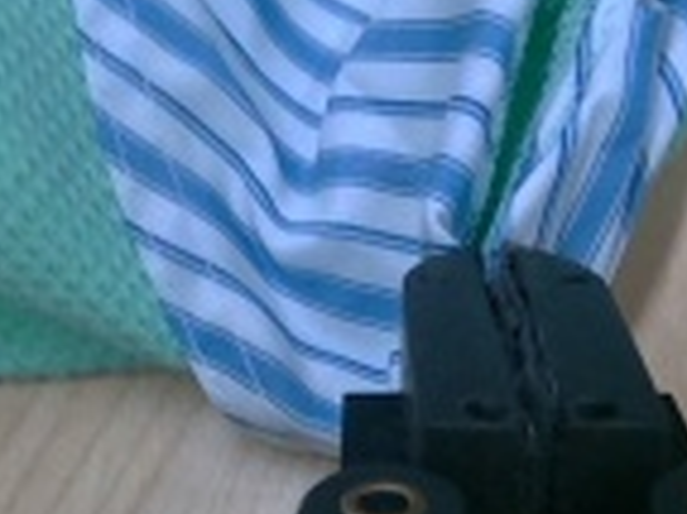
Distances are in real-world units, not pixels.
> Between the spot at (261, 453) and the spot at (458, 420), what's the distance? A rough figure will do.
2 inches
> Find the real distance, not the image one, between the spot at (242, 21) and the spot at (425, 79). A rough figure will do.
1 inch
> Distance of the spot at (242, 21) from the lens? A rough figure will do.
5 inches
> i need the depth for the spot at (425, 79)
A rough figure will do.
4 inches
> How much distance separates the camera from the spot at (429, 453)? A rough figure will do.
3 inches
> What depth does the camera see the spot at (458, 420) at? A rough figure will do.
3 inches
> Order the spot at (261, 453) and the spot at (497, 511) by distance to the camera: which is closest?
The spot at (497, 511)
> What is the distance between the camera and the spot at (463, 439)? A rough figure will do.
3 inches
